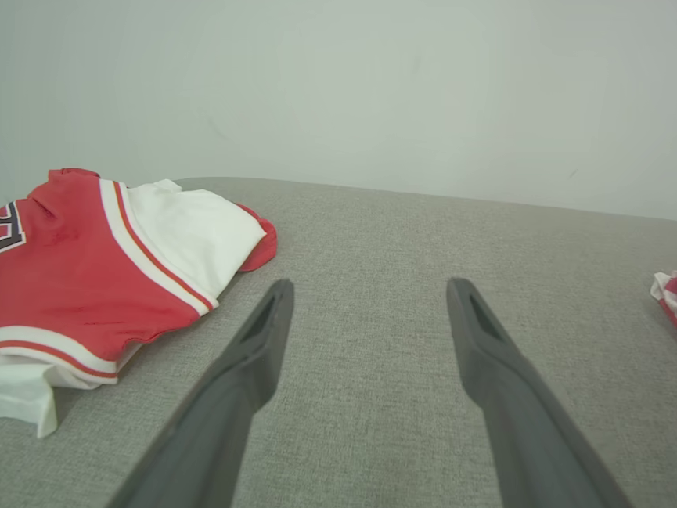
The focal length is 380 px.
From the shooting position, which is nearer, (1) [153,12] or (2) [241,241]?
(2) [241,241]

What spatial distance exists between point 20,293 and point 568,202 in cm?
69.8

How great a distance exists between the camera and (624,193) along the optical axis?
1.904ft

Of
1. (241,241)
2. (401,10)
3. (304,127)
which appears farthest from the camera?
(304,127)

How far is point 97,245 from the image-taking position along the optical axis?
281 mm

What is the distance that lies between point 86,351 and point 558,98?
0.640 meters

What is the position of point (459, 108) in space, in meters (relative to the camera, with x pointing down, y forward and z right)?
(-0.223, 0.575, 0.185)

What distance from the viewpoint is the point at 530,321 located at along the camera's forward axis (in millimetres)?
251

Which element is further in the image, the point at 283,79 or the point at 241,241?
the point at 283,79

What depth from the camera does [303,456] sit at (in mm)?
183

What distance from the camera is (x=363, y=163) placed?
25.27 inches

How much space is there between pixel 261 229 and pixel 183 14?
47.2 cm

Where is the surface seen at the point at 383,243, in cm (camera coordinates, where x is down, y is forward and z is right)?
(-0.9, 34.2, 4.1)

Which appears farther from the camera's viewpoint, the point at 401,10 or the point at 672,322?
the point at 401,10

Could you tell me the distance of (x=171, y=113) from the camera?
2.183 feet

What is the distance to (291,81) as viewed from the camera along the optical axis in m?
0.605

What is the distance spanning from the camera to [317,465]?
0.179m

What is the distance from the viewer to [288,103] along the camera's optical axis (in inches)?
24.49

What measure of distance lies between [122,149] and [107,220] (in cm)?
49.7

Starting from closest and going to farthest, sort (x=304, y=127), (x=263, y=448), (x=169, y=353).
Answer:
(x=263, y=448), (x=169, y=353), (x=304, y=127)

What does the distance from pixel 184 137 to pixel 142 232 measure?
45.0 cm

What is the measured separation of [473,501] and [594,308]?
180mm

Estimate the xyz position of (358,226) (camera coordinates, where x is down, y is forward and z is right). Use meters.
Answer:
(-0.026, 0.372, 0.020)
